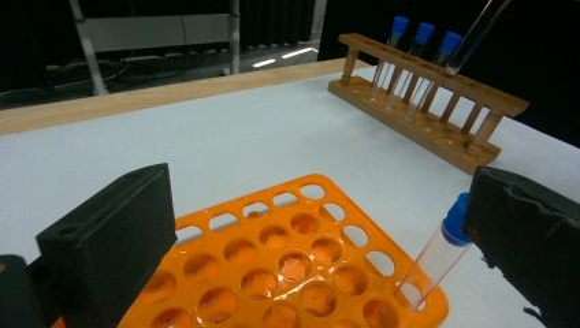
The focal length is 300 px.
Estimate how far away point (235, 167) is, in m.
0.299
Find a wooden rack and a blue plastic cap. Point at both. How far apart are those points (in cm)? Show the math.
Wooden rack: pixel (464, 148), depth ~ 35.3 cm
Blue plastic cap: pixel (426, 28), depth ~ 34.0 cm
Offset in the image plane ~ 14.7 cm
Depth offset = 35.3 - 34.0 = 1.3 cm
Total distance = sqrt(offset in the image plane**2 + depth offset**2) = sqrt(14.7**2 + 1.3**2) = 14.8 cm
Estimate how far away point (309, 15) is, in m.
2.527
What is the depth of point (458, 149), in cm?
34.9
